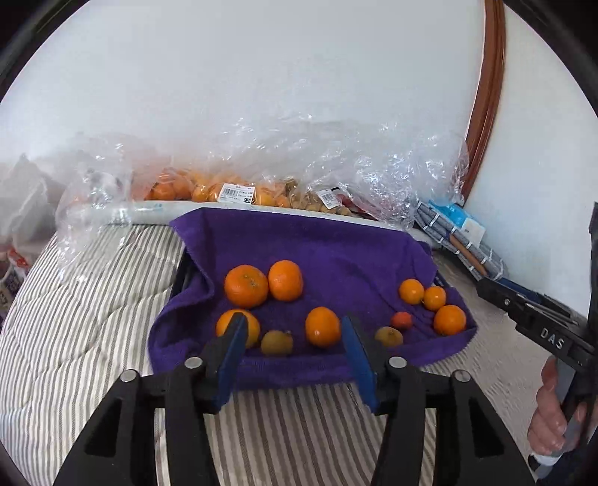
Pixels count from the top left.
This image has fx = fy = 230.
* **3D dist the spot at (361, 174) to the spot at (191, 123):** 0.33 meters.
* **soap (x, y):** No soap in view.
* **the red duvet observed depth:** No red duvet in this image.
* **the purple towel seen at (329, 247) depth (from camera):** 0.31 meters.
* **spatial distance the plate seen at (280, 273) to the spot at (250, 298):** No plate in view.
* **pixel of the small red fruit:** (402, 320)
